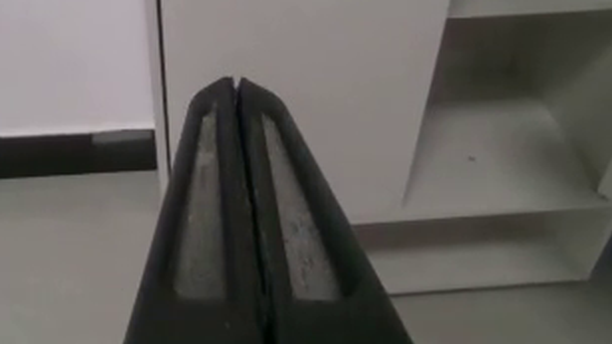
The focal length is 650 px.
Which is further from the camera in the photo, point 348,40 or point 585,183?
point 585,183

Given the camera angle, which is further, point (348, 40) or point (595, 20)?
point (595, 20)

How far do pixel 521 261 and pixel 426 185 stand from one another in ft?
0.55

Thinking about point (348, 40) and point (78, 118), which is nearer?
point (348, 40)

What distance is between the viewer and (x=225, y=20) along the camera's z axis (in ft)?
1.46

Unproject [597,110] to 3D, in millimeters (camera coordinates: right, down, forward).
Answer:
(266, -60, 665)

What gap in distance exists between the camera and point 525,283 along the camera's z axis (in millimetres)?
750

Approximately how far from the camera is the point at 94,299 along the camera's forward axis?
652mm

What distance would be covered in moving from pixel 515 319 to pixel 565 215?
117mm

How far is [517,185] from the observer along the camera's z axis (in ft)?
2.21

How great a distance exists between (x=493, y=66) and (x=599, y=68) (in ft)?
0.47

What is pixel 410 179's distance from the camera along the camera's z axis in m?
0.66

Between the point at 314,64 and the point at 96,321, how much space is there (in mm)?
349

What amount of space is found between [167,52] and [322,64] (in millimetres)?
117

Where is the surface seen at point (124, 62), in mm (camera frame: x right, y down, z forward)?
(-203, -122, 694)

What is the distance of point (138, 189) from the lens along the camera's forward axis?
0.76m

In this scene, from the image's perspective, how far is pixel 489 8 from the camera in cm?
56.4

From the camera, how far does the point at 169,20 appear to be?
1.423ft

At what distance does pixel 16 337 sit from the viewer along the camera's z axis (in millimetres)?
610

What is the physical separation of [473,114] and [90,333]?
1.504 feet

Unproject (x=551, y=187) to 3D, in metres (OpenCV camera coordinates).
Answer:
(0.228, 0.013, 0.675)
